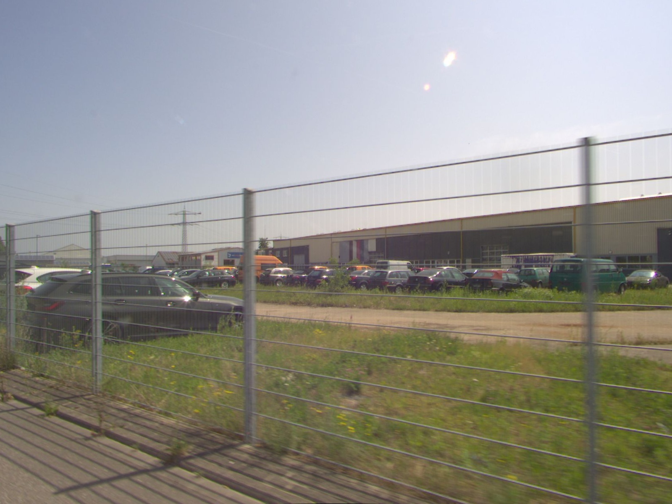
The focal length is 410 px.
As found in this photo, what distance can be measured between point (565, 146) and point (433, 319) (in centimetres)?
1233

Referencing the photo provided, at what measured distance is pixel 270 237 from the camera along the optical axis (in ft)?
11.0

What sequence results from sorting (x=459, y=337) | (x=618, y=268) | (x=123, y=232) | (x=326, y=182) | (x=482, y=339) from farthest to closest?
(x=482, y=339) → (x=459, y=337) → (x=123, y=232) → (x=326, y=182) → (x=618, y=268)

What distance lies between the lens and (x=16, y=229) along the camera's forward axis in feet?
20.4

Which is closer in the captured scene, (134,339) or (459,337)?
(134,339)

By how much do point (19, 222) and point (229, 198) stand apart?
4.40 meters

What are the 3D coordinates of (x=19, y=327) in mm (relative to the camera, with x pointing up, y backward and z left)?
(-1097, -6130, 4754)

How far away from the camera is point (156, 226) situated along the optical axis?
4195mm

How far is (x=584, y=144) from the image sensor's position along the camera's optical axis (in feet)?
7.03

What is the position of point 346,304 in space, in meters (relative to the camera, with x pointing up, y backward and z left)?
(-2.22, -18.01, -0.45)

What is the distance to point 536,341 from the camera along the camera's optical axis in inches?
384

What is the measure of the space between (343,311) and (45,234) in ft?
38.4

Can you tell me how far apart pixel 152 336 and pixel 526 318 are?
11.7m

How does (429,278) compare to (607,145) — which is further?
(429,278)

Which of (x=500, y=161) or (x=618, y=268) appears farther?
(x=500, y=161)

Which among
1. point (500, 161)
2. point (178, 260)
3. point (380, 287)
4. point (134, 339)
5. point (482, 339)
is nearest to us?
point (500, 161)

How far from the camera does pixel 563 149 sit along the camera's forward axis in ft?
7.27

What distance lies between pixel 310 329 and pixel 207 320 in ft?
7.82

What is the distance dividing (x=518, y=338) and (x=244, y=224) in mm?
8841

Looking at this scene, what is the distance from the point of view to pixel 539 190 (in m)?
2.24

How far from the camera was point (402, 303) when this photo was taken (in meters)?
17.5

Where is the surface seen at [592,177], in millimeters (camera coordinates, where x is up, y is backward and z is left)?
(370, -2141, -1317)

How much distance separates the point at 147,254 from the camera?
14.3ft
